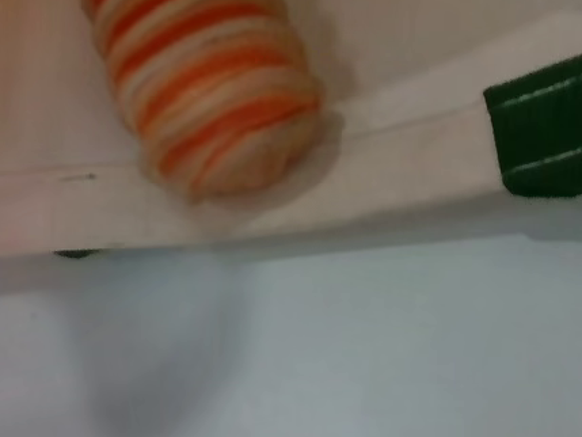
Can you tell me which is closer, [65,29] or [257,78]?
[257,78]

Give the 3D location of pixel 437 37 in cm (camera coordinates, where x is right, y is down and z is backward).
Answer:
(4.6, -5.7, -26.3)

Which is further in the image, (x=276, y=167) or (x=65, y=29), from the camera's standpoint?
(x=65, y=29)

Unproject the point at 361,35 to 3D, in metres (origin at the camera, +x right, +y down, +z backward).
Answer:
(0.023, -0.059, -0.272)

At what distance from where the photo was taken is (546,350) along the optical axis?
22.9cm

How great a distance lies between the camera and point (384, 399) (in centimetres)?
23.3

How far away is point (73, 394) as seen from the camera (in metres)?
0.258

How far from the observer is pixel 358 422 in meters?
0.232

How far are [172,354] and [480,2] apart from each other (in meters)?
0.147

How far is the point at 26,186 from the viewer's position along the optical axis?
10.52 inches

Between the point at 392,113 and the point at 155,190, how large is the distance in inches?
3.05

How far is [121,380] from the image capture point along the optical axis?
0.839 feet

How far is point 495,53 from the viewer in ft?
0.836

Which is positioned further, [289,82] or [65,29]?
[65,29]

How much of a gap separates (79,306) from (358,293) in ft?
0.308

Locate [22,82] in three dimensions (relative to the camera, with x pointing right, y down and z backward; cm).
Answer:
(-9.3, -4.7, -28.6)

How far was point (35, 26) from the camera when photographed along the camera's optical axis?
0.966ft

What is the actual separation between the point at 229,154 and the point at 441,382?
0.087 m

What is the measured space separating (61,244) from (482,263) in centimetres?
13.0

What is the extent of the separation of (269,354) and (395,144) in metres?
0.074

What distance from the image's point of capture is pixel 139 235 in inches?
10.02
